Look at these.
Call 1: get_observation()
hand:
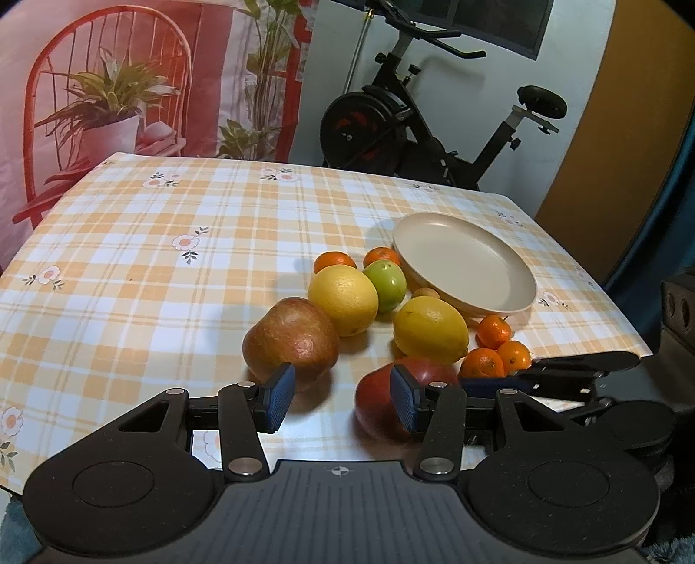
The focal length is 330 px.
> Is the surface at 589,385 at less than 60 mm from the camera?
No.
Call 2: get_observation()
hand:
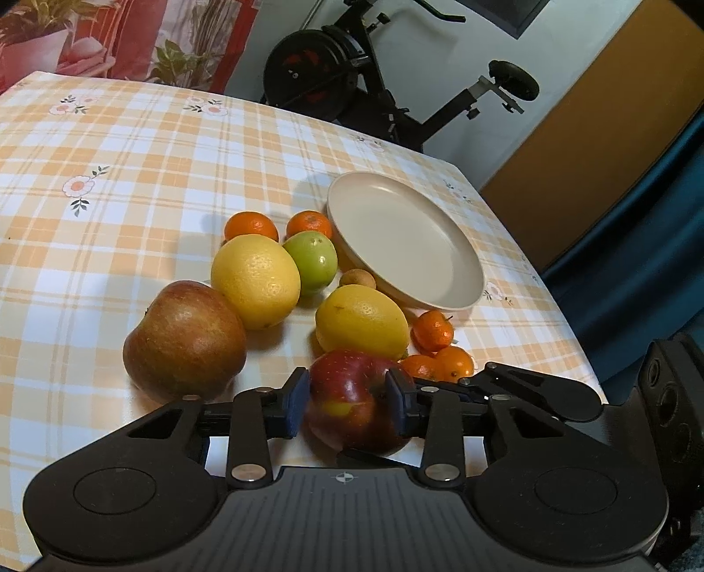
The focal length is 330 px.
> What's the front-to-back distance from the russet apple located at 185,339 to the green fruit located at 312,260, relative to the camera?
93 mm.
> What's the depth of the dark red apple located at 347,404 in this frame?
142 mm.
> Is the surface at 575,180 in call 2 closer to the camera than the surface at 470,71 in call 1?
Yes.
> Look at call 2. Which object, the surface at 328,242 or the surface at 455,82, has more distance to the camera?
The surface at 455,82.
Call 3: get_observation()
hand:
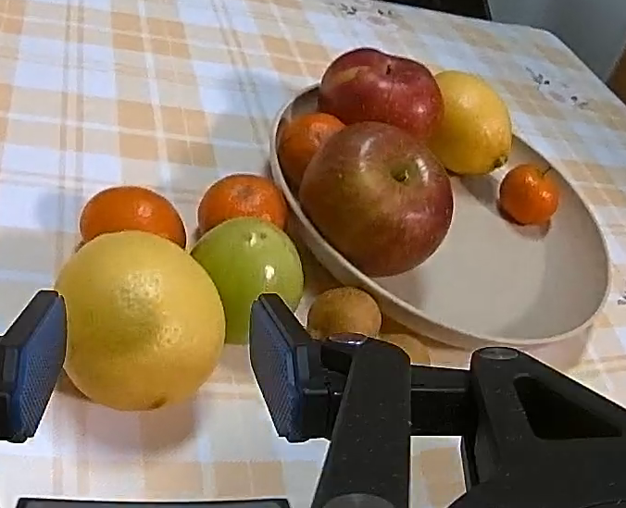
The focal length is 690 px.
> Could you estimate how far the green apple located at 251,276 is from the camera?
243 mm.
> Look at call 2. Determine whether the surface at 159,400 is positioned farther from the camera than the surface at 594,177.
No.
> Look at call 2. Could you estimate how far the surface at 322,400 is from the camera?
146 mm.
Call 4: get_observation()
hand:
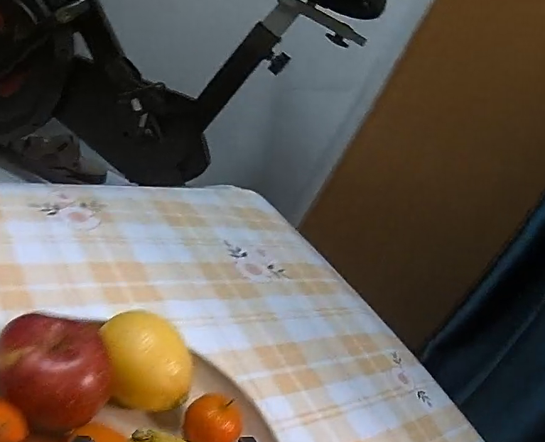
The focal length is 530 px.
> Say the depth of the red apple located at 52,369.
231 mm.
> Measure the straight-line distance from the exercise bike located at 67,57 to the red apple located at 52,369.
1096 mm.
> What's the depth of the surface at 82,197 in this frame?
481 mm.
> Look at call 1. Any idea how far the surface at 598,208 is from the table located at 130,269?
1062 mm.
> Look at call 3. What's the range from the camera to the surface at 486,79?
541 mm.
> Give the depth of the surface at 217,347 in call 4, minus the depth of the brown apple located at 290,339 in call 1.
200 mm.
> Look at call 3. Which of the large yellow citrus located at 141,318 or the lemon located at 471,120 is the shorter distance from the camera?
The large yellow citrus.
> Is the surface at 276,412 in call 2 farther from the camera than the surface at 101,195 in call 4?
No.
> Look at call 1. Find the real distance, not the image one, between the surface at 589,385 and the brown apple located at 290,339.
187 mm.
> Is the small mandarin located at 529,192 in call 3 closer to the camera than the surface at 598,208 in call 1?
Yes.
